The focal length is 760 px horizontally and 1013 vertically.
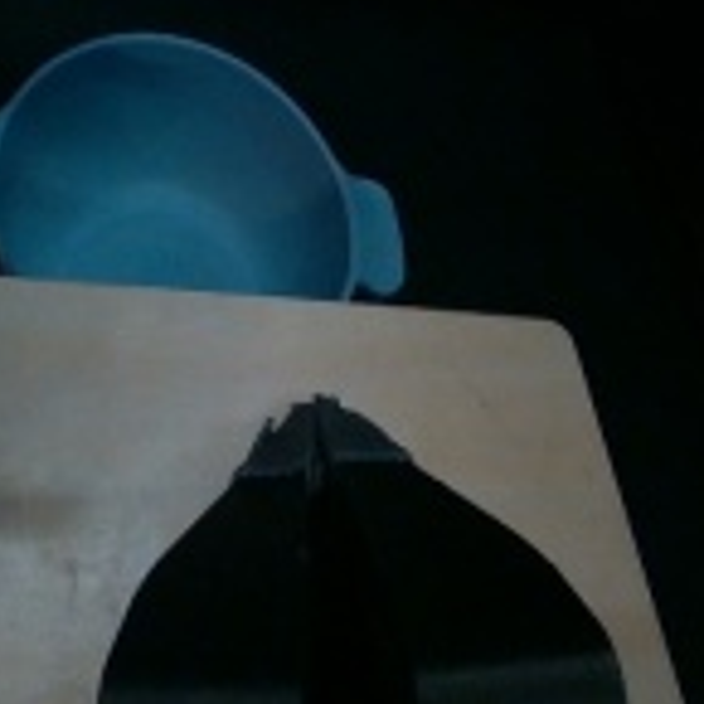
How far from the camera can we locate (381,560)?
0.299ft

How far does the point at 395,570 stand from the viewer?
0.089m

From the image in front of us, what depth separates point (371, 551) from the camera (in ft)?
0.305

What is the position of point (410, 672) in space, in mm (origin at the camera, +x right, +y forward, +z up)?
(6, 76, -24)

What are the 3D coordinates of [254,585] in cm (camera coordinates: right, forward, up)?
(-1.1, 8.5, -2.0)

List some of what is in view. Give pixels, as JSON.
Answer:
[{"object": "blue-grey bowl", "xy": [157, 177]}]

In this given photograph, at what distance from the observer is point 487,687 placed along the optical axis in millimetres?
74

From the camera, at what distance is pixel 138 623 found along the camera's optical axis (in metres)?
0.077

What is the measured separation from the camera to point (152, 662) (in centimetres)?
7.3

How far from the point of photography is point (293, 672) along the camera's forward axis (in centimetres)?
7.4

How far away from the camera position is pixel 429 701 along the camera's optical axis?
73 millimetres
